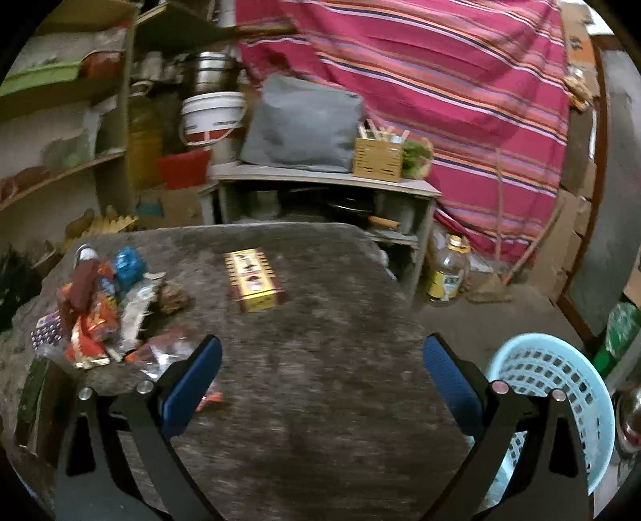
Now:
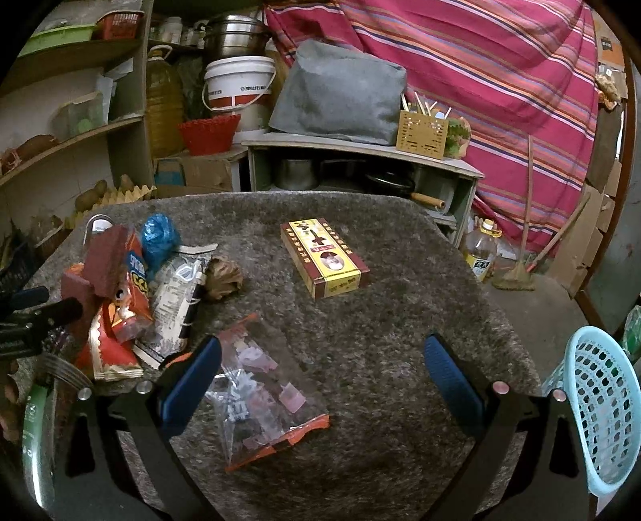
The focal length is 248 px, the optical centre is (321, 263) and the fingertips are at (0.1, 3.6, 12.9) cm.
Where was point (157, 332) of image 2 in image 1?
[121, 335]
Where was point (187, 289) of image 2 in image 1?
[143, 304]
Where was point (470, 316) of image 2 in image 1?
[374, 327]
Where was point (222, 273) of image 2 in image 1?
[169, 294]
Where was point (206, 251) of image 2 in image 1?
[159, 277]
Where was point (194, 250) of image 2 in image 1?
[153, 276]
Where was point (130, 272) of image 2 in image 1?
[100, 292]
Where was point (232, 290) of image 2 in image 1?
[180, 306]
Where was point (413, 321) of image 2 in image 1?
[314, 332]
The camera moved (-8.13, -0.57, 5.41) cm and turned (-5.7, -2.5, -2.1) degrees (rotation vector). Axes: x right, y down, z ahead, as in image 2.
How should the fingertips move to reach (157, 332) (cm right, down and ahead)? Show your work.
Match in image 1: (121, 335)
Lens distortion: too large to triangulate
Depth ≈ 16.9 cm
Right of the camera ≈ -13.8 cm
Down from the camera ≈ 5.9 cm
From the fingertips = (right, down, depth) - fingertips = (-13.8, 5.9, 16.9) - (0.1, 3.6, 12.9) = (-13.9, 2.3, 4.0) cm
Would the fingertips close on that exact spot? no
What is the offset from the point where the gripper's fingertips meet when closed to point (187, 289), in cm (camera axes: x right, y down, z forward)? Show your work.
Match in image 1: (143, 304)
Lens distortion: too large to triangulate
Depth ≈ 18.4 cm
Right of the camera ≈ -11.1 cm
Down from the camera ≈ 2.2 cm
From the fingertips = (right, down, depth) - fingertips = (-11.1, 2.2, 18.4) - (0.1, 3.6, 12.9) = (-11.2, -1.4, 5.5) cm
Would the fingertips close on that exact spot? no
